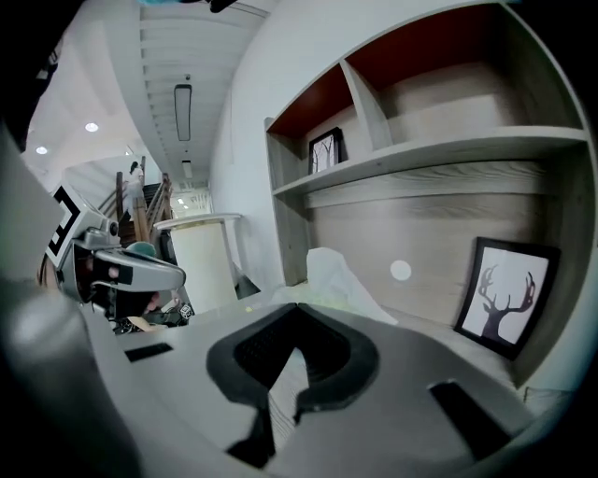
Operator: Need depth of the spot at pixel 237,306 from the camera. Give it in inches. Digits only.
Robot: 15.4
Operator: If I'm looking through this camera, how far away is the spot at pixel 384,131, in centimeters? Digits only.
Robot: 20.5
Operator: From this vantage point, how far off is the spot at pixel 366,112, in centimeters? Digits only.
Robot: 16.4
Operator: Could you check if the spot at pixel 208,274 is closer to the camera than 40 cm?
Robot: No
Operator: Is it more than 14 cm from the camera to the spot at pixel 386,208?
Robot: Yes
